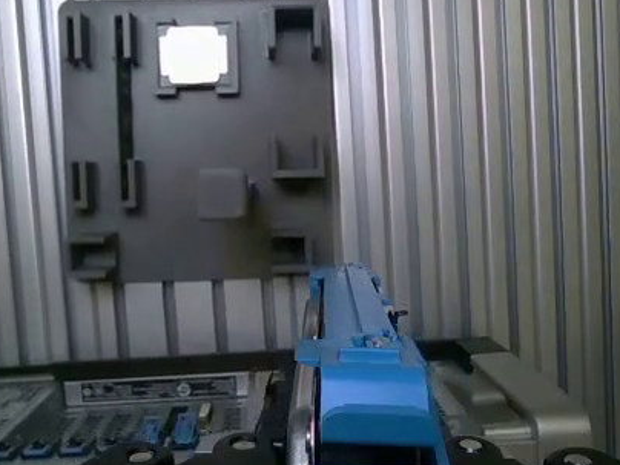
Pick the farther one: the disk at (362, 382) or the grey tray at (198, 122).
The grey tray
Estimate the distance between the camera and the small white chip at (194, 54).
0.449 m
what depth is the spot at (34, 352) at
0.470 m
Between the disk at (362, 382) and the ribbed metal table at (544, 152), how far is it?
0.427 m
